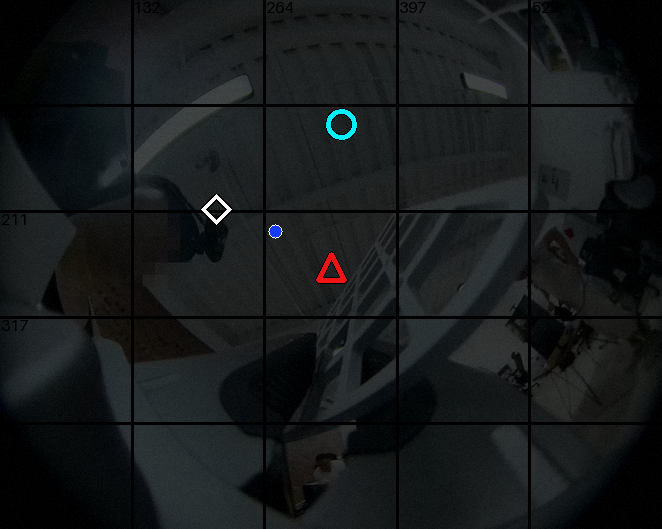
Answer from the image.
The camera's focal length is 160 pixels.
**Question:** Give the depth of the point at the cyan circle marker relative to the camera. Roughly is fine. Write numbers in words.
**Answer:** One hundred seventeen centimetres.

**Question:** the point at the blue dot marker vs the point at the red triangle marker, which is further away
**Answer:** The point at the red triangle marker.

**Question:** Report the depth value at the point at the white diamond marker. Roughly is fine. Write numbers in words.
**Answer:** One hundred twenty-eight centimetres.

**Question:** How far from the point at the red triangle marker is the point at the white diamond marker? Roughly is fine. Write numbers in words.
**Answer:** One hundred thirty-seven centimetres.

